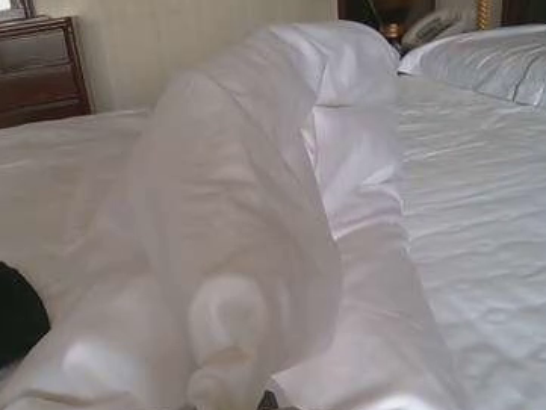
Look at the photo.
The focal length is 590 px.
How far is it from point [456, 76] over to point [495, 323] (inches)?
48.0 in
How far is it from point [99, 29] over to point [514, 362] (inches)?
131.0 in
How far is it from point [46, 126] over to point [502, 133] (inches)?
42.6 in
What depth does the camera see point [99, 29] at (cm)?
341.0 cm
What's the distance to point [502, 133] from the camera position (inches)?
48.4 in
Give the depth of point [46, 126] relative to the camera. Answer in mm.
1525 mm
